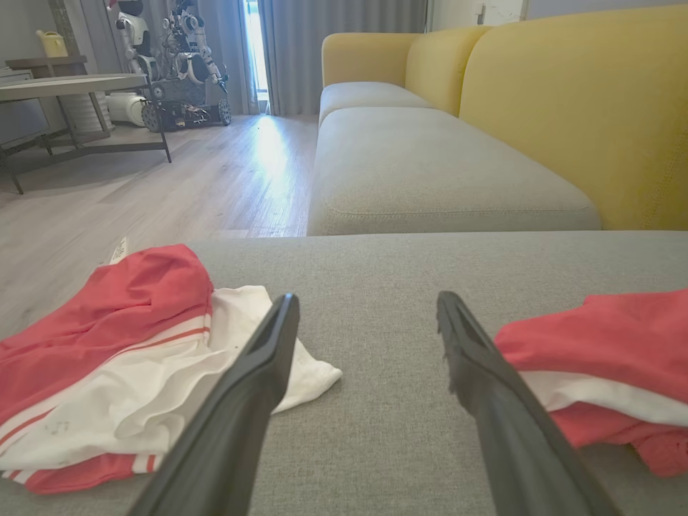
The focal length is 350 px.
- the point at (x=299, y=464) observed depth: 0.2 meters
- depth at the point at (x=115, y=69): 3.3 meters
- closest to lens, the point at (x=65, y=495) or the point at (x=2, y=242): The point at (x=65, y=495)
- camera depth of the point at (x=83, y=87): 1.7 meters
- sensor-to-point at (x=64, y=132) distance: 2.4 meters
